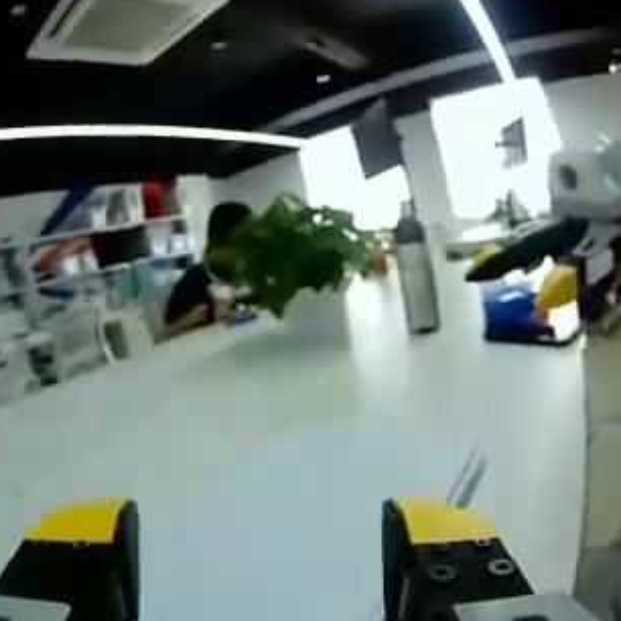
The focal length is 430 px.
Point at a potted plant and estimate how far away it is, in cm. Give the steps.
Position in the image: (295, 264)
Edge pixels: (238, 231), (347, 282)
Size in the image = √((347 - 238)² + (282 - 231)²) = 120 px
Actual size ≈ 25.5 cm
Distance from the camera = focal length × actual size / size in the image = 430 × 25.5 / 120 = 91.4 cm
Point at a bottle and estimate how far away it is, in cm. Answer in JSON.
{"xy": [421, 279], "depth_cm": 81.1}
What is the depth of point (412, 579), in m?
0.07
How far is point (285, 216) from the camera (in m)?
0.90
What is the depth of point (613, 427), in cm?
140.3
